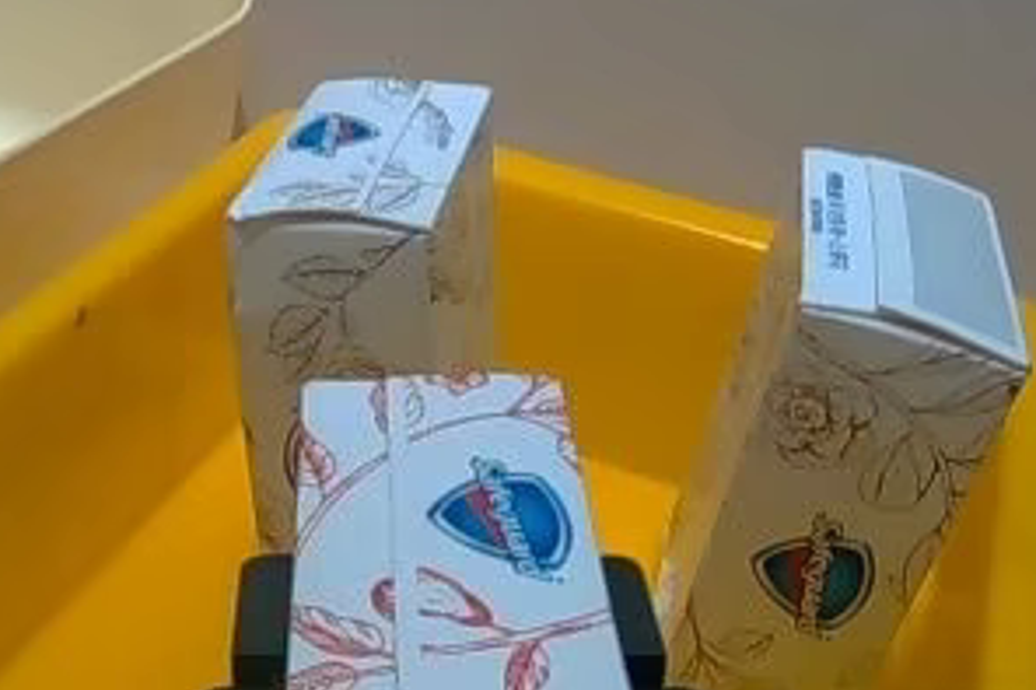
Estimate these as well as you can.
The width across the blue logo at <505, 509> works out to 0.6 in.
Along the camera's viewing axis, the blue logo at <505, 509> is 6.2 in out.
